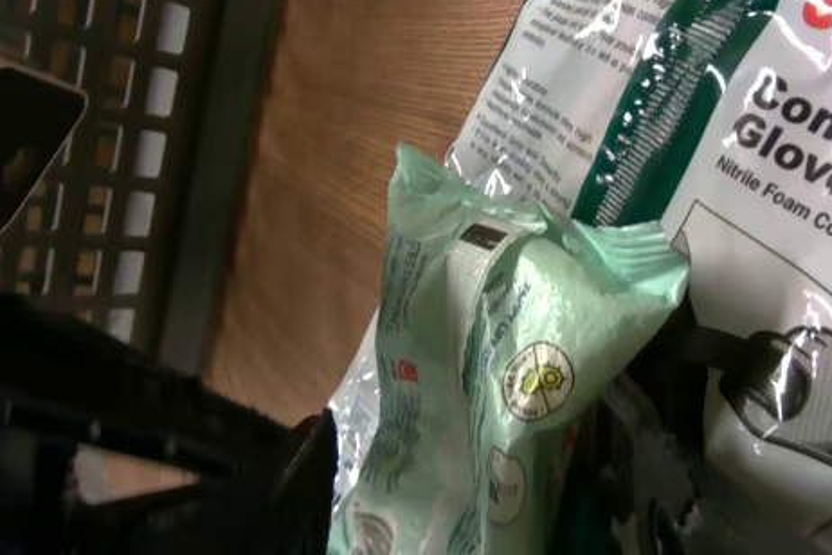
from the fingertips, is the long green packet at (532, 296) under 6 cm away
yes
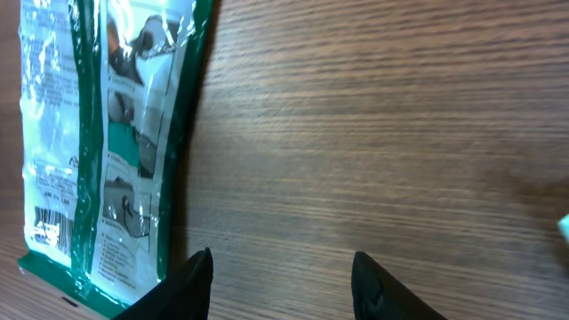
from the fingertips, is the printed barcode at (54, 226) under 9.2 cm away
no
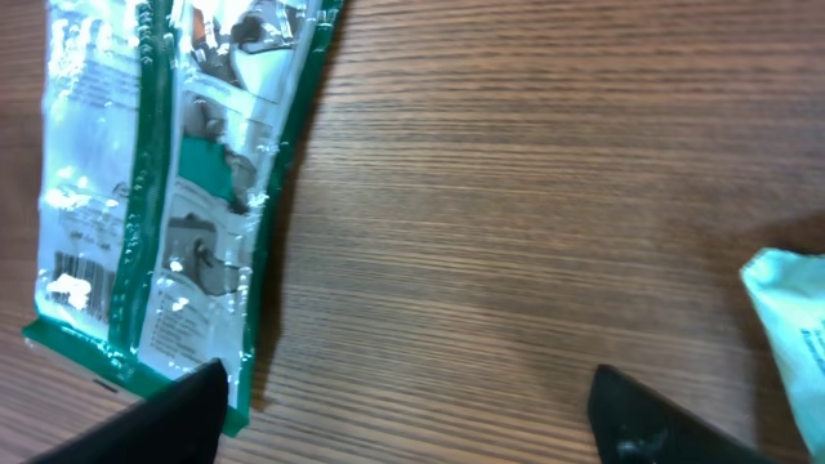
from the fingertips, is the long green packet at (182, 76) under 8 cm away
no
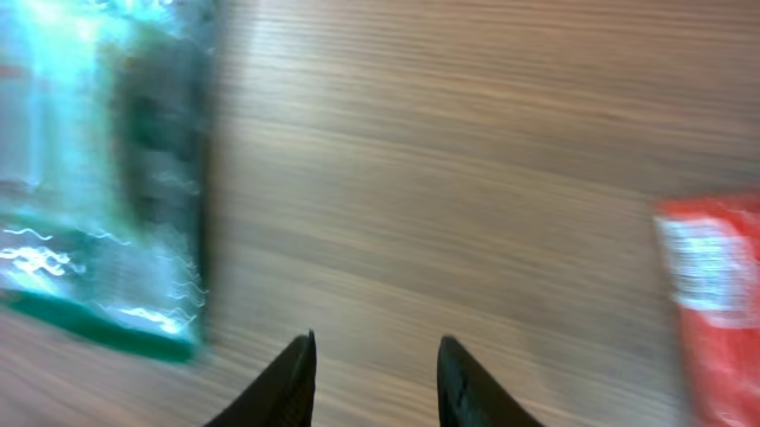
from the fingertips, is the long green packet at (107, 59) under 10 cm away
no
